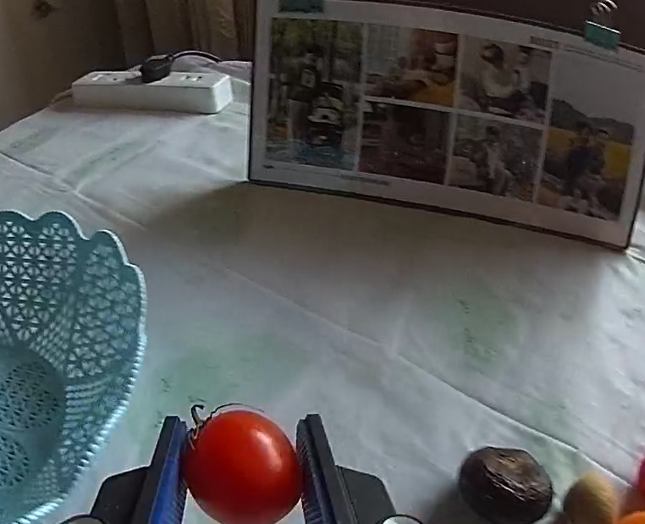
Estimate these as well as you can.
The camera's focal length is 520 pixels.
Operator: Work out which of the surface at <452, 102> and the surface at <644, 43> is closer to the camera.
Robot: the surface at <452, 102>
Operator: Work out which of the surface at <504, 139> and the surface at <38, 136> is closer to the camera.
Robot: the surface at <504, 139>
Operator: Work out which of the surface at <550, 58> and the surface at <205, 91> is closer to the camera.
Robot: the surface at <550, 58>
